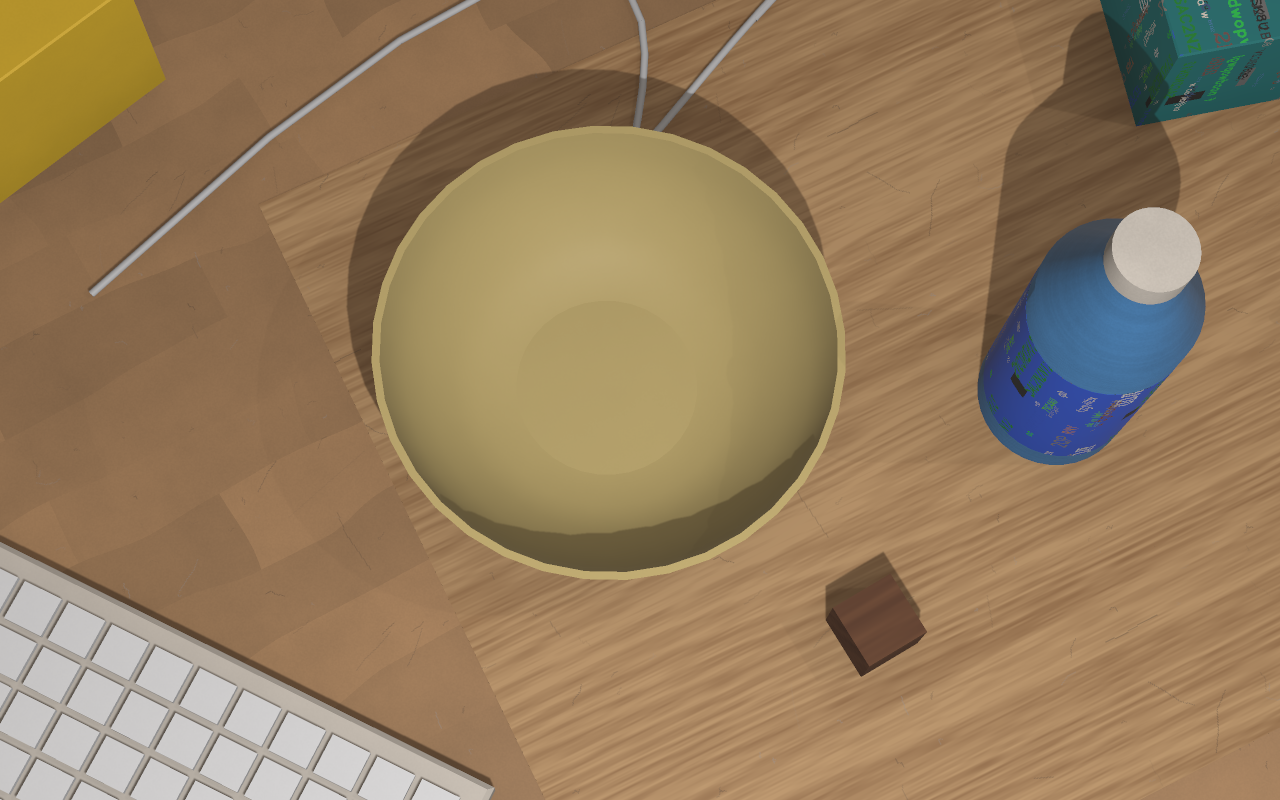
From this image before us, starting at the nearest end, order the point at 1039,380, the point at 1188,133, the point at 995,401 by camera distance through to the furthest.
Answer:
the point at 1039,380 < the point at 995,401 < the point at 1188,133

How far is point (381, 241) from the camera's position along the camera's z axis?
96.9cm

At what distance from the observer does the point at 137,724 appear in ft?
2.94

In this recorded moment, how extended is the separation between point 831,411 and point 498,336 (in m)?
0.14

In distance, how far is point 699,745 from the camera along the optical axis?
0.92 m

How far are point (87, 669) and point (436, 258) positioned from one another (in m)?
0.21

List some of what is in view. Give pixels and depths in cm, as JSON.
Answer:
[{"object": "bottle", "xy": [1093, 335], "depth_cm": 82.3}, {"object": "cube", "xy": [875, 625], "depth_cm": 90.6}]

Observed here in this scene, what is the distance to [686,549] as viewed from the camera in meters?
0.90

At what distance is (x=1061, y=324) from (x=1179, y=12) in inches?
6.71

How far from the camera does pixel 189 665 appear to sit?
0.90 metres

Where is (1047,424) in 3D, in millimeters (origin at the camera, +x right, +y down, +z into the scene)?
(155, 9, 903)

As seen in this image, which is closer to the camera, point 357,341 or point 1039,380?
point 1039,380

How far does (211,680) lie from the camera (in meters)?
0.90

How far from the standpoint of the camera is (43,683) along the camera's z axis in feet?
2.95

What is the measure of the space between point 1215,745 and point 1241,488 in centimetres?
10.4

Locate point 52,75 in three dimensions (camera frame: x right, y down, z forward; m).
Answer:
(-0.226, -0.125, 0.913)

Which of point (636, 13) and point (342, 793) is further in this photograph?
point (636, 13)

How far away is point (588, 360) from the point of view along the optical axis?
3.130 ft
